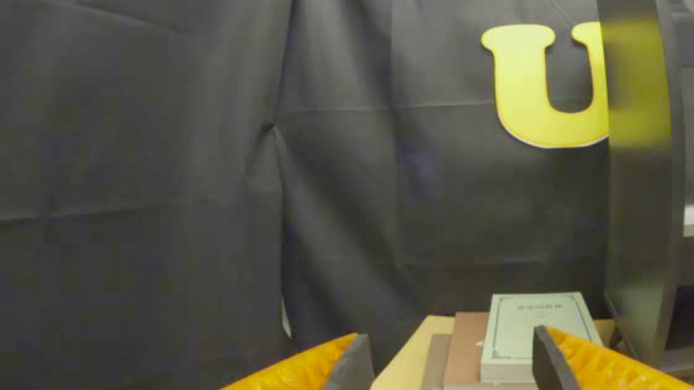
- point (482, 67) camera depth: 82 centimetres
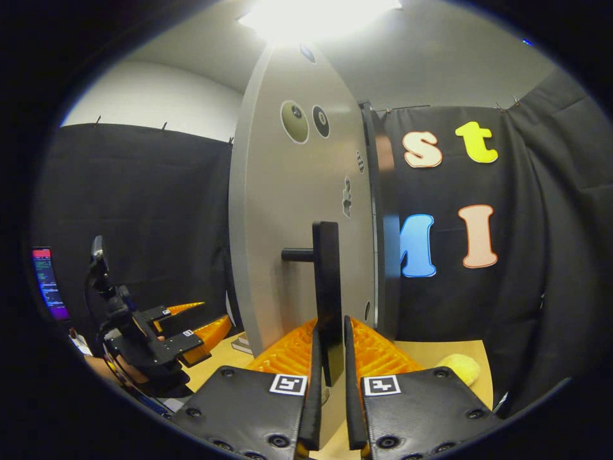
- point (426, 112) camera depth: 77 centimetres
